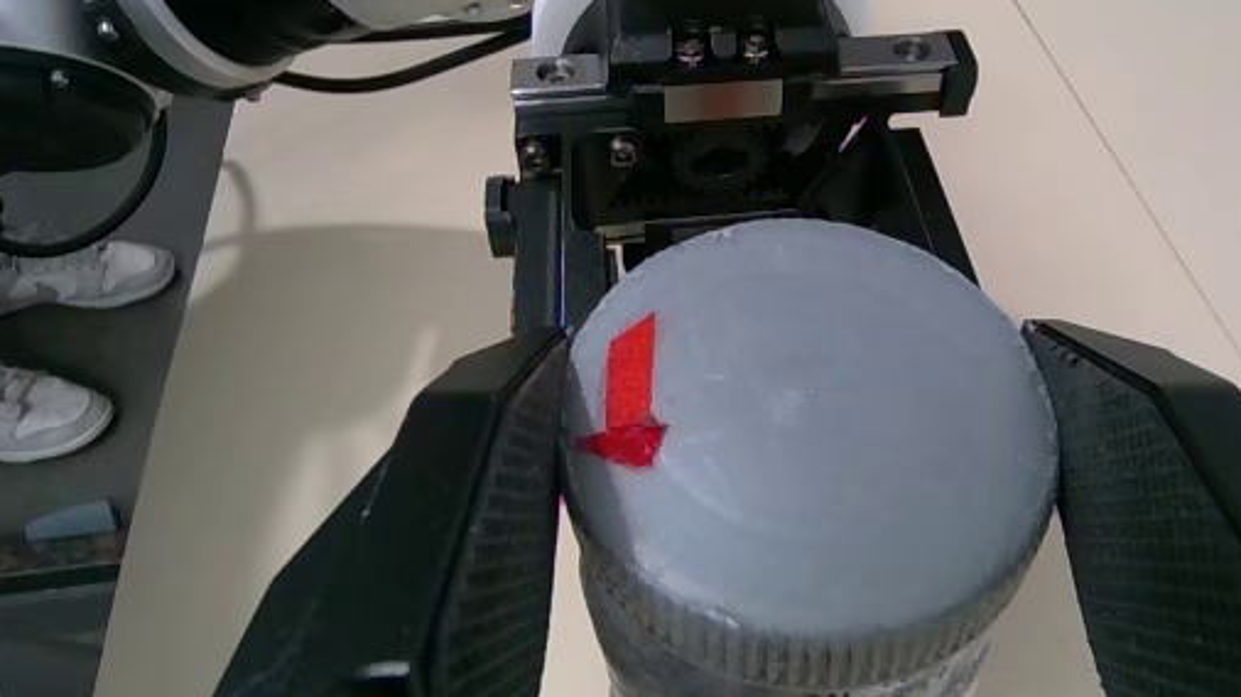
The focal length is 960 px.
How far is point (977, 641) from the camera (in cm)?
8.6
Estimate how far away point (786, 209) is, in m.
0.166
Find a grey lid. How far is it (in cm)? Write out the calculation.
Location: (844, 489)
Edge pixels: (568, 421), (1056, 464)
Apparent span = √((1056 − 568)² + (464 − 421)²) = 490 px
Physical span ≈ 4.6 cm
Depth = focal length × physical span / apparent span = 960 × 4.6 / 490 = 9.0 cm
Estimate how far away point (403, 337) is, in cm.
33.8
